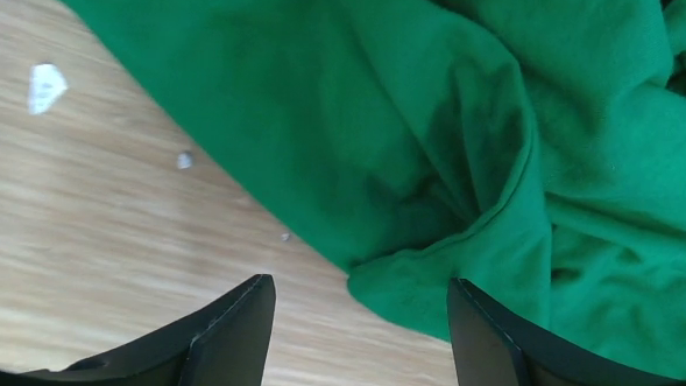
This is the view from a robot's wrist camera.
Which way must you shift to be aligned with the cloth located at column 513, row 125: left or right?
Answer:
Right.
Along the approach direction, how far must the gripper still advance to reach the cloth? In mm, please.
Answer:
27mm.
